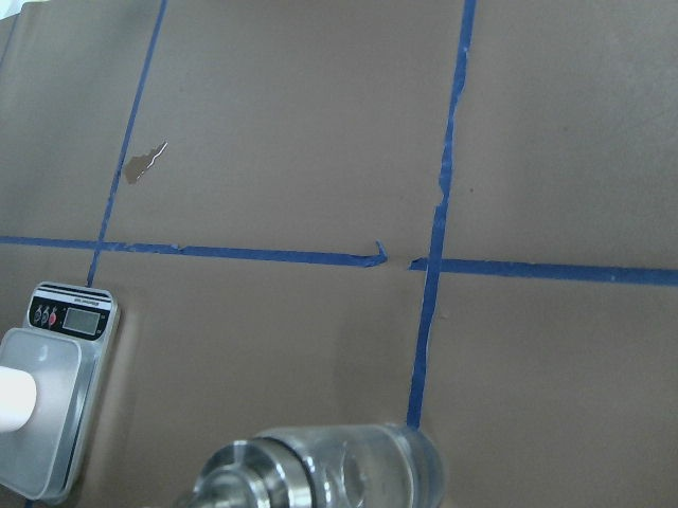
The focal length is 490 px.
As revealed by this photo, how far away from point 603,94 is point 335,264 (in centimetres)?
22.6

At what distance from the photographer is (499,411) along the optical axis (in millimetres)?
310

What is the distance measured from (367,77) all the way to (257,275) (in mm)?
199

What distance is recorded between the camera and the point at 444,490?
1.028ft

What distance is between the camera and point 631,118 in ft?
1.042

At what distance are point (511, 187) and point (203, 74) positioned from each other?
0.369 meters

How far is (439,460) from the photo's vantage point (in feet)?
1.039

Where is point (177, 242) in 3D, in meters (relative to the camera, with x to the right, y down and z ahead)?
(-0.163, -0.010, 0.492)

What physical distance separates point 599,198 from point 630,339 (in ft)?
0.297

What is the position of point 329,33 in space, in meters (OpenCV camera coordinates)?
(-0.010, -0.209, 0.467)

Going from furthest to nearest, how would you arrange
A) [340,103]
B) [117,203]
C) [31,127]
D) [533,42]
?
[31,127] > [117,203] > [340,103] > [533,42]

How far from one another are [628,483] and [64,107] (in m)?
0.750

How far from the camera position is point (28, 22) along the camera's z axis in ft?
2.643

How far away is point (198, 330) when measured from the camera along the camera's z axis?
1.470 feet

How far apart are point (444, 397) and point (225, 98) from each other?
1.220 ft

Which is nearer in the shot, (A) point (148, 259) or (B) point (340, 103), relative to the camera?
(B) point (340, 103)

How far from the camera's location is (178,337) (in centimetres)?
45.7

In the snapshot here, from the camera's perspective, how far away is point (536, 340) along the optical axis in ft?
1.018

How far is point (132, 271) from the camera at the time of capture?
0.513 meters

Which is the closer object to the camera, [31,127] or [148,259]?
[148,259]

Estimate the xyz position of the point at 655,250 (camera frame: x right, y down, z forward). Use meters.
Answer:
(0.188, -0.001, 0.292)

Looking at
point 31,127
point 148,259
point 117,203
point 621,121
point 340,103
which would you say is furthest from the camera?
point 31,127

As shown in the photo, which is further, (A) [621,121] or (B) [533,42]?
(B) [533,42]
